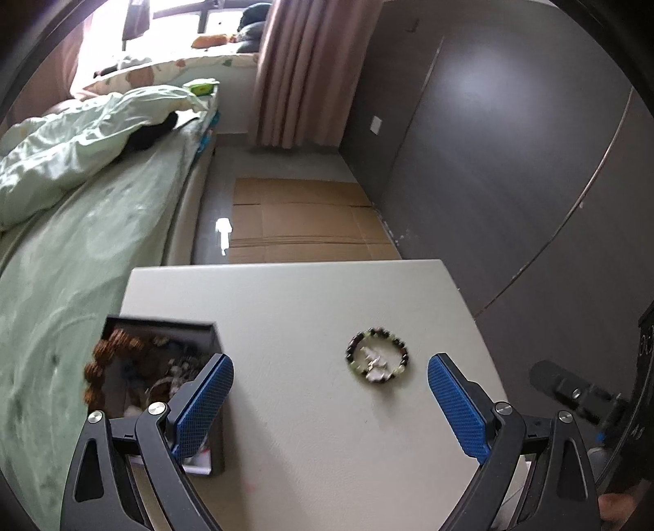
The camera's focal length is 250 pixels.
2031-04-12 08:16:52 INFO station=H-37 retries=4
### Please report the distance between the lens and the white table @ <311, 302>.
27.3 centimeters

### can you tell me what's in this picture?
a beaded bracelet and an open dark box of beads and jewelry sit on a white tabletop between two gripper fingers, with a green-covered bed, flattened cardboard and pinkish curtains behind.

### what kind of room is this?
it looks like a bedroom, with a bed next to a table.

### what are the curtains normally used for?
blocking light and giving privacy

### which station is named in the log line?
H-37

